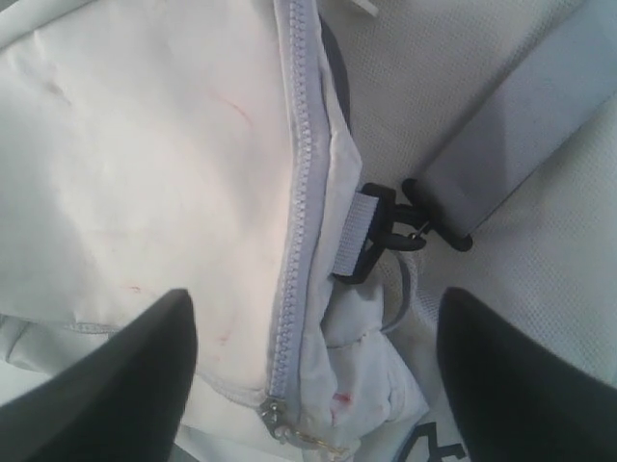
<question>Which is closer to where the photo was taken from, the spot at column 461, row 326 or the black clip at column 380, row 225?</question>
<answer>spot at column 461, row 326</answer>
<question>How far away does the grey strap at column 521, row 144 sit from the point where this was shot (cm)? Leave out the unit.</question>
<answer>22.9</answer>
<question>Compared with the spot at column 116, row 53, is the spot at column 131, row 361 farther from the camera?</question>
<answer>Nope.</answer>
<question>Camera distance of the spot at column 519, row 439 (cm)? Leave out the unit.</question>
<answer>8.0</answer>
